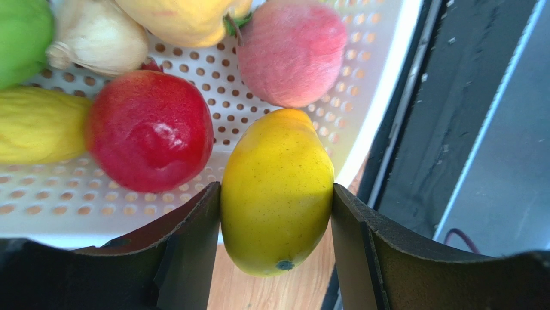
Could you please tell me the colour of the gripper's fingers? Black
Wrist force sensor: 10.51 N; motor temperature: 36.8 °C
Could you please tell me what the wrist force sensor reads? The wrist force sensor reads 10.51 N.
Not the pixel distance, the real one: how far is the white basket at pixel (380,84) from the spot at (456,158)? About 249 mm
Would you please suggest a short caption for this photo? Gripper handling produce at a basket
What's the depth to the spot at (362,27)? About 185 mm
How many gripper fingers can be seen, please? Two gripper fingers can be seen.
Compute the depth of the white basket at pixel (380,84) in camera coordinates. About 174 mm
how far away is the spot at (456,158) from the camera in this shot About 355 mm
